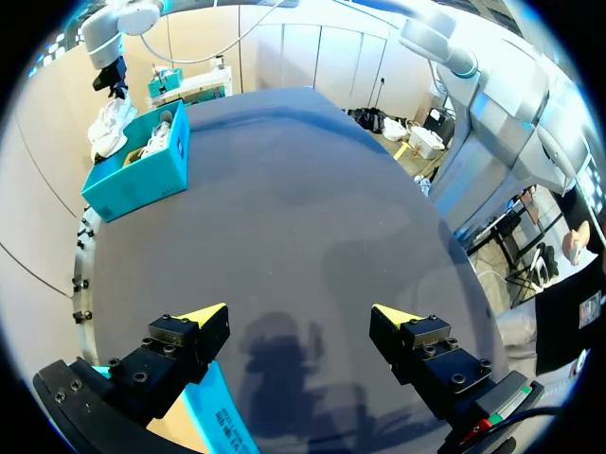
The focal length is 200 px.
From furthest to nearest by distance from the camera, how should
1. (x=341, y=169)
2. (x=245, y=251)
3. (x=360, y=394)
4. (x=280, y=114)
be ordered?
(x=280, y=114), (x=341, y=169), (x=245, y=251), (x=360, y=394)

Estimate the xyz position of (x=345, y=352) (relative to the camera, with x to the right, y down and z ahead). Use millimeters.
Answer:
(76, 209, 295)

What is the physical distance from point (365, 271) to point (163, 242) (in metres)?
0.440

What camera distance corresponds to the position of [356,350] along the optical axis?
0.297 m

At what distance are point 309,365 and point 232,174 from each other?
1.551 ft

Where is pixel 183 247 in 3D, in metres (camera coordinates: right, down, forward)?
(-0.251, 0.033, 0.374)

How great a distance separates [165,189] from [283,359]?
472 mm

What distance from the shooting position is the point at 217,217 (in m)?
0.420

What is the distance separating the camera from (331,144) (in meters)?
0.596

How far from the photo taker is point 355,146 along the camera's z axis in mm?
606

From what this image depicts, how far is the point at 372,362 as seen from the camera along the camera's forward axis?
0.285m

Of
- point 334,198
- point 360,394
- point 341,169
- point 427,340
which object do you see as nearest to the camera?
point 427,340

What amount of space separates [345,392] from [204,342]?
1.018 feet

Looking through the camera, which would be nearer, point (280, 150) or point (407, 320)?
point (407, 320)

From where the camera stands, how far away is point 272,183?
0.482 m

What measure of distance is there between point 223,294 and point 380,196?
43.4 centimetres

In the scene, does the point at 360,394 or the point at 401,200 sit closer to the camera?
the point at 360,394

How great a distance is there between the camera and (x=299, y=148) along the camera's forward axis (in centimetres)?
56.9

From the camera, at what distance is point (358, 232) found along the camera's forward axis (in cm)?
42.6

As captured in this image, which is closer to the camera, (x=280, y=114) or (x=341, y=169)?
(x=341, y=169)

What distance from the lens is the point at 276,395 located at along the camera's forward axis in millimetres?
246

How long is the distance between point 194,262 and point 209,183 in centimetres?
22.2

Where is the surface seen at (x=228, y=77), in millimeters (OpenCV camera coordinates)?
(-622, -1331, 1257)
